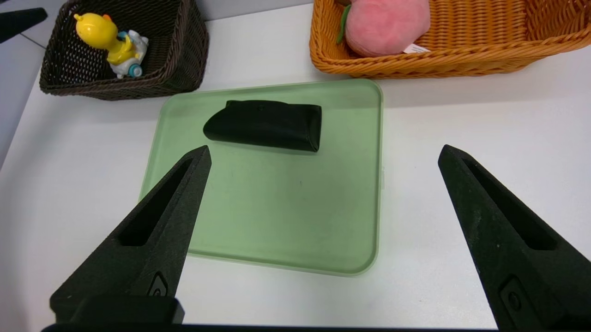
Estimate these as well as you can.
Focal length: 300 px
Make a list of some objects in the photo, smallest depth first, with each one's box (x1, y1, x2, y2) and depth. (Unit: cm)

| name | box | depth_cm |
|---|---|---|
| pink plush toy | [344, 0, 430, 57] | 36.3 |
| green tray | [141, 79, 382, 275] | 40.1 |
| orange wicker basket | [309, 0, 591, 78] | 40.1 |
| dark brown wicker basket | [40, 0, 209, 100] | 43.1 |
| yellow duck toy | [74, 13, 148, 78] | 53.1 |

